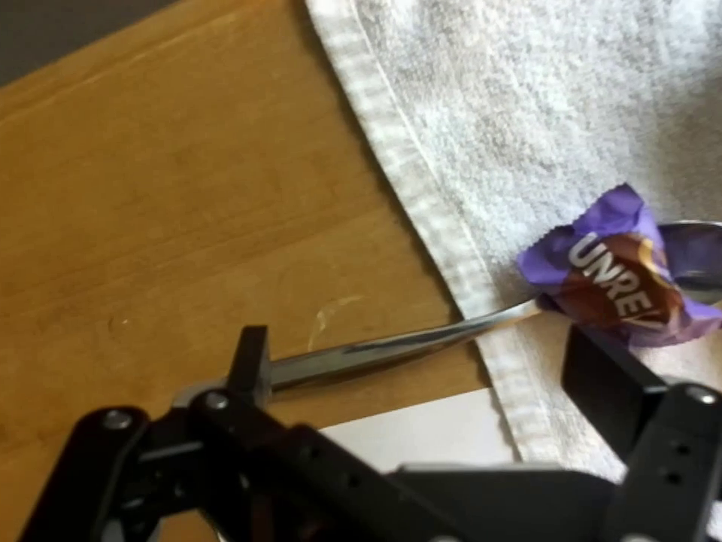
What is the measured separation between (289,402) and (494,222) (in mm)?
111

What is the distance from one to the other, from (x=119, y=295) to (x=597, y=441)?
0.206m

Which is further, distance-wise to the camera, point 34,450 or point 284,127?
point 34,450

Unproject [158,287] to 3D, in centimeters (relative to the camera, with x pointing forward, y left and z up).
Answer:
(21.7, 8.2, -0.7)

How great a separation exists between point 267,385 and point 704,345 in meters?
0.181

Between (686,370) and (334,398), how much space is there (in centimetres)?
14.1

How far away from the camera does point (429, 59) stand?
19.7 cm

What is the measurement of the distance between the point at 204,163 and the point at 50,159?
60 mm

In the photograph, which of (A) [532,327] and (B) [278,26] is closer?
(B) [278,26]

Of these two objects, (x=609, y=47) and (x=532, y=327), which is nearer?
(x=609, y=47)

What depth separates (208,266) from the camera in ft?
0.709

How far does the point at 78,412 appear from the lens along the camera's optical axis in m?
0.229

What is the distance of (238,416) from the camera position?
0.108 metres

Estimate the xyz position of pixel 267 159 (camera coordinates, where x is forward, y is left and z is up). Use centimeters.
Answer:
(20.8, 3.6, 4.2)

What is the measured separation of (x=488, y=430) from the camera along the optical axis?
0.775 ft

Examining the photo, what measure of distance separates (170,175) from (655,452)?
0.587 ft

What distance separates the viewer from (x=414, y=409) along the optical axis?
23.3 centimetres

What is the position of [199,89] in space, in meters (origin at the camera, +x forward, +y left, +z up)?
(0.201, 0.060, 0.067)

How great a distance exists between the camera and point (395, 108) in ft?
0.665

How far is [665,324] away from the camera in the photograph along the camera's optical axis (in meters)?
0.190

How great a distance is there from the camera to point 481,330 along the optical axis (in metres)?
0.217
